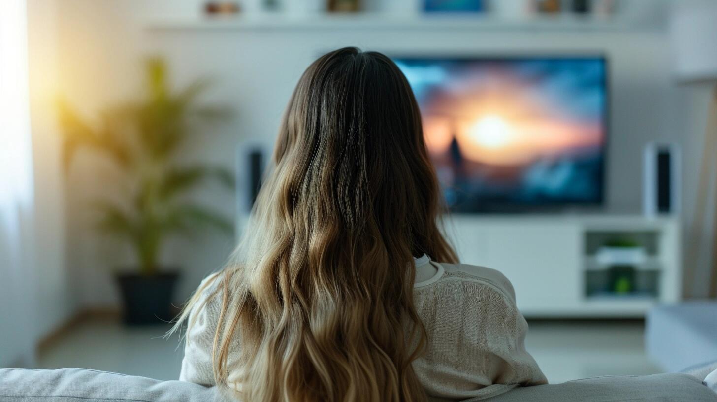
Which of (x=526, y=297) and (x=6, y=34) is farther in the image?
(x=526, y=297)

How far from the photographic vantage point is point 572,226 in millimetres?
3592

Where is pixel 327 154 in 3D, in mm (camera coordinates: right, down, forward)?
(-43, -65, 897)

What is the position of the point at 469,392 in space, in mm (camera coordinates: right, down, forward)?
(147, 253, 849)

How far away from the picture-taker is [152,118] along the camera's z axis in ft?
12.0

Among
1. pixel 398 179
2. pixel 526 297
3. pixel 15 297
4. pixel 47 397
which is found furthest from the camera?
pixel 526 297

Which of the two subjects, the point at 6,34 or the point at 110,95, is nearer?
the point at 6,34

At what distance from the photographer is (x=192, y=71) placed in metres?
3.94

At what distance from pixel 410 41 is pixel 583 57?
3.35 ft

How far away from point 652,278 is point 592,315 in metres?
0.48

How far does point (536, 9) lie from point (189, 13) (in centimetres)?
211

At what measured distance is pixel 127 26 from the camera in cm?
392

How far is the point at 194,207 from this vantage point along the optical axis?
3.77 metres

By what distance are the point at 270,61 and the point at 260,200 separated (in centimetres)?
308

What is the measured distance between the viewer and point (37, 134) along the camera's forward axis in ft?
11.1

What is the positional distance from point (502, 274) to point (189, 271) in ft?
11.3

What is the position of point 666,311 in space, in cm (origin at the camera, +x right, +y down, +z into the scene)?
(108, 39, 225)

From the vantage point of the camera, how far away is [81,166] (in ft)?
12.9

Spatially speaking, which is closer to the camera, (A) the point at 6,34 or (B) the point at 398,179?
(B) the point at 398,179

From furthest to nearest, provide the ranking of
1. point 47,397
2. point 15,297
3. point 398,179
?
point 15,297, point 398,179, point 47,397

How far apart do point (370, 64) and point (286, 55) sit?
3.14m

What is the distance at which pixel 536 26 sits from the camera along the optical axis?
3.90 metres

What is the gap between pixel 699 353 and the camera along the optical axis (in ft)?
6.19
